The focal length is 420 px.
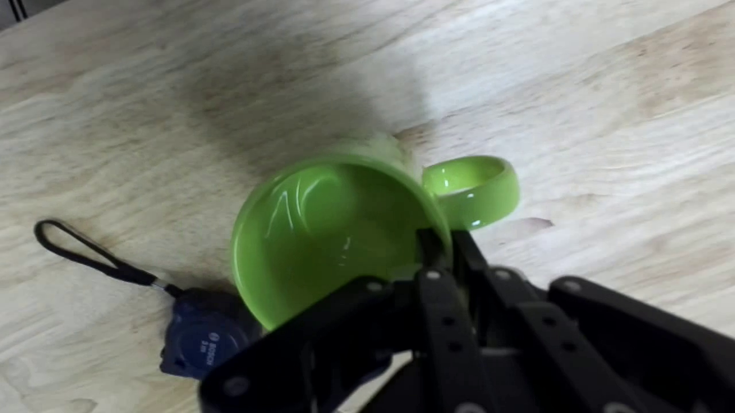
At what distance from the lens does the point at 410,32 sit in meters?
0.25

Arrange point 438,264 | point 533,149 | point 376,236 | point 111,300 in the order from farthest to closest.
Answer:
point 111,300, point 533,149, point 376,236, point 438,264

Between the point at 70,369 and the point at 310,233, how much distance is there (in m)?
0.23

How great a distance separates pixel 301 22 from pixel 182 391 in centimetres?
28.9

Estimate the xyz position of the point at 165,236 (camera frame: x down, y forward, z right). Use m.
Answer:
(0.019, 0.286, -0.138)

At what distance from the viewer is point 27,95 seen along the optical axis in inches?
9.87

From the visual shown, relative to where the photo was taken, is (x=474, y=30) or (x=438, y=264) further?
(x=474, y=30)

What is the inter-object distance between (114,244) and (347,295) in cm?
23.9

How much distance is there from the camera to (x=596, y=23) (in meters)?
0.25

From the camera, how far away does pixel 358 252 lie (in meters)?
0.24

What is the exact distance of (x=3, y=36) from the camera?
0.24 m

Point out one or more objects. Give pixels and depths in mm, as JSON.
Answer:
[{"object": "mug", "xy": [328, 241], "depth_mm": 245}]

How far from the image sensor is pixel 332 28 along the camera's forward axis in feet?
0.80

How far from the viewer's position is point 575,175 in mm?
283

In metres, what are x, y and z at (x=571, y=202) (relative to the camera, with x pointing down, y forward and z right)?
(-0.004, 0.290, 0.139)

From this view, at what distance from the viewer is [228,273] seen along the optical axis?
29.8 centimetres

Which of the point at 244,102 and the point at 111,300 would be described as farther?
the point at 111,300

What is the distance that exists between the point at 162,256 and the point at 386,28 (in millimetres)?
211
